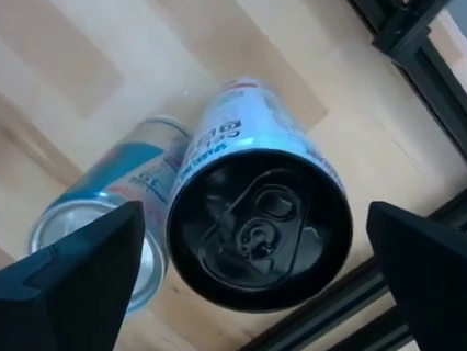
the silver lid at column 71, row 215 sideways correction = 2.8 inches to the left
the silver lid at column 71, row 215 offset from the fingertips along pointing direction = 0.8 inches
fingertip distance (the canned beverage at column 261, row 224) = 0.1 inches
